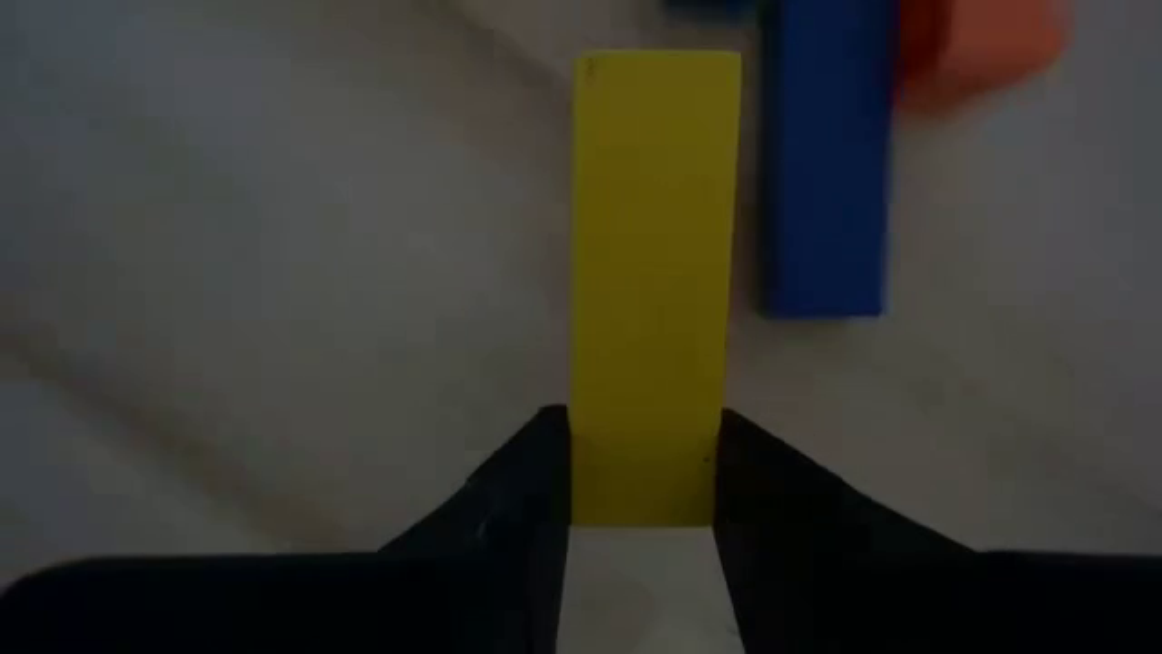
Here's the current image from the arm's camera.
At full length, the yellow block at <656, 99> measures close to 2.9 in.
